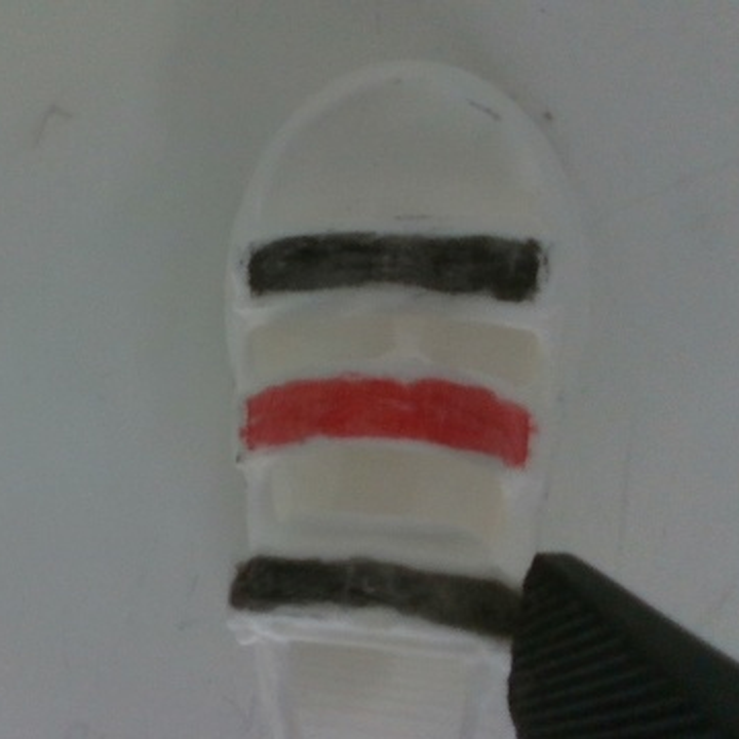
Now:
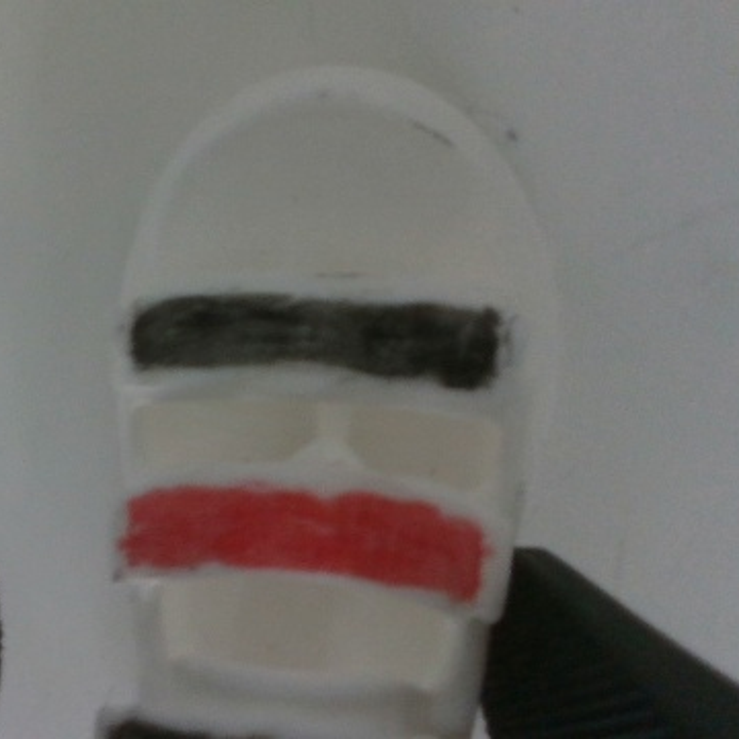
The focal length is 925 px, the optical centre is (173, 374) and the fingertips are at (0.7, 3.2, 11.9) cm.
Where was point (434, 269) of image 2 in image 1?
[487, 212]
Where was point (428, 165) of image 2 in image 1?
[480, 134]
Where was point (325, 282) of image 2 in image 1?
[401, 222]
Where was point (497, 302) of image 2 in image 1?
[537, 235]
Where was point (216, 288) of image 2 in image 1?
[315, 230]
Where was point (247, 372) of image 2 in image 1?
[341, 293]
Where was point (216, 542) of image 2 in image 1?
[321, 420]
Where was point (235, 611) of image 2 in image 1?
[335, 473]
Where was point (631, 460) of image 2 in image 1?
[640, 374]
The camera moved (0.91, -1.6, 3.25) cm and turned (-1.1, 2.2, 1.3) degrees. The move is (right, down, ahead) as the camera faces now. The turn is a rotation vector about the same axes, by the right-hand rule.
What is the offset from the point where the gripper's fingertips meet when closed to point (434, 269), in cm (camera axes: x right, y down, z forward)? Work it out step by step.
Match in image 1: (487, 212)
Lens distortion: small
With the camera's turn undone = (487, 212) rotated by (1.1, -2.2, -1.3) degrees = (445, 189)
Parallax in y = 189 - 269 = -80 px
Pixels from centre = 189 - 374 = -185 px
Depth = (focal length * move down - pixels from centre * move ahead) / parallax = (925 * (-1.6) - (-185) * 3.25) / (-80) = (-1480 - (-601.25)) / (-80) = -878.75 / (-80) = 11.0 cm
Right of the camera = (x - centre x) * depth / focal length = (434 - 173) * 11.0 / 925 = 3.1 cm
Down from the camera = (y - centre y) * depth / focal length = (269 - 374) * 11.0 / 925 = -1.2 cm
From the fingertips = (right, down, depth) - fingertips = (3.1, -1.2, 11.0) - (0.7, 3.2, 11.9) = (2.4, -4.4, -0.9) cm
Between the fingers? no
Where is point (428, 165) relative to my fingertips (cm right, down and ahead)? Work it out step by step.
Match in image 1: (480, 134)
Lens distortion: small
With the camera's turn undone = (480, 134) rotated by (1.1, -2.2, -1.3) degrees = (437, 111)
Parallax in y = 111 - 165 = -54 px
Pixels from centre = 111 - 374 = -263 px
Depth = (focal length * move down - pixels from centre * move ahead) / parallax = (925 * (-1.6) - (-263) * 3.25) / (-54) = (-1480 - (-854.75)) / (-54) = -625.25 / (-54) = 11.6 cm
Right of the camera = (x - centre x) * depth / focal length = (428 - 173) * 11.6 / 925 = 3.2 cm
Down from the camera = (y - centre y) * depth / focal length = (165 - 374) * 11.6 / 925 = -2.6 cm
From the fingertips = (right, down, depth) - fingertips = (3.2, -2.6, 11.6) - (0.7, 3.2, 11.9) = (2.5, -5.8, -0.3) cm
Between the fingers? no
